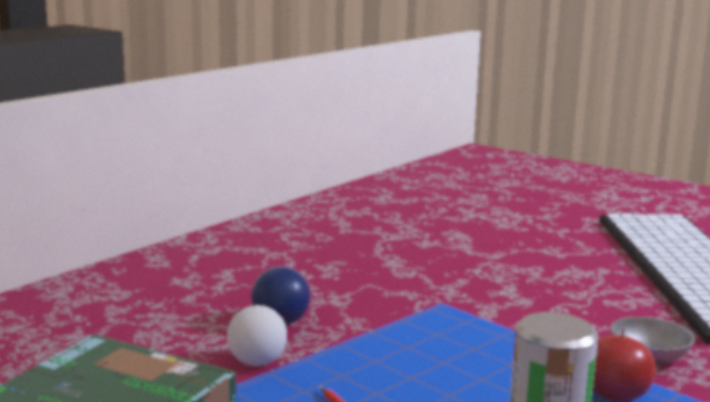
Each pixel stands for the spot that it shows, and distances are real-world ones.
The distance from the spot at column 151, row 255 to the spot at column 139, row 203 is 0.074 meters.
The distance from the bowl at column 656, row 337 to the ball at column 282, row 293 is 0.409 meters.
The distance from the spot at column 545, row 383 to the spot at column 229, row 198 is 0.764 meters.
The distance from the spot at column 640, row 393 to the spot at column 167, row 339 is 0.490 meters.
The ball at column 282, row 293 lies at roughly 1.039 meters from the camera.
